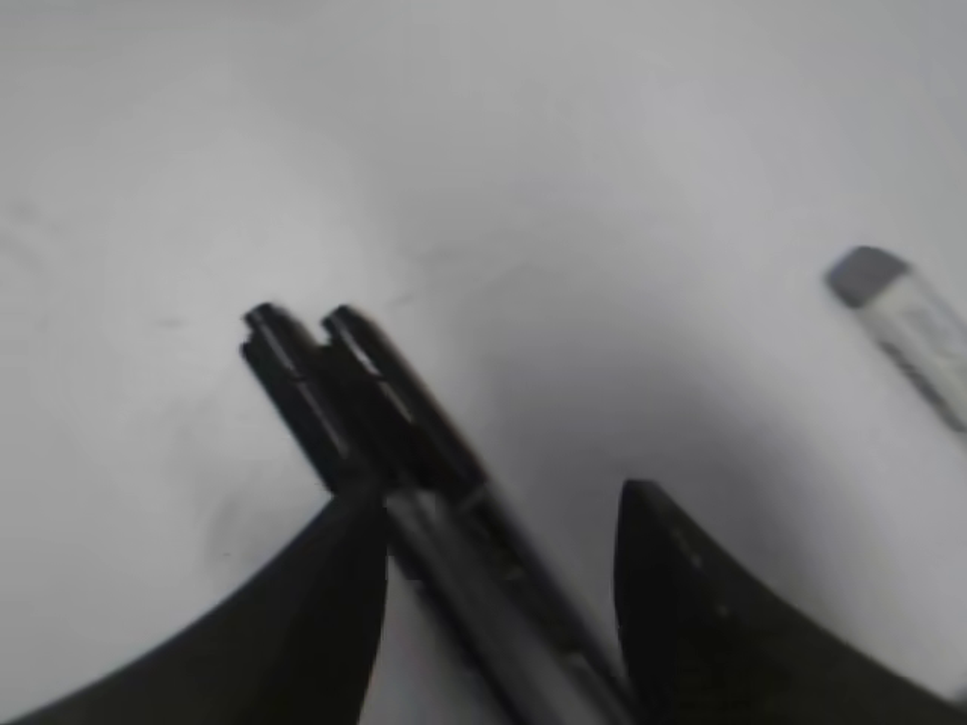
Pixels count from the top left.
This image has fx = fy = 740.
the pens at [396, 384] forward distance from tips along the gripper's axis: 5 centimeters
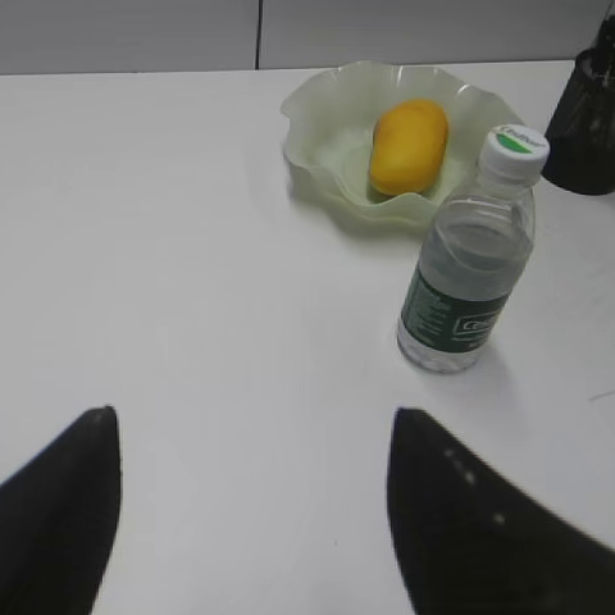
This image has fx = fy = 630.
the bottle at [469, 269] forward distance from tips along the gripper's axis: 24 centimeters
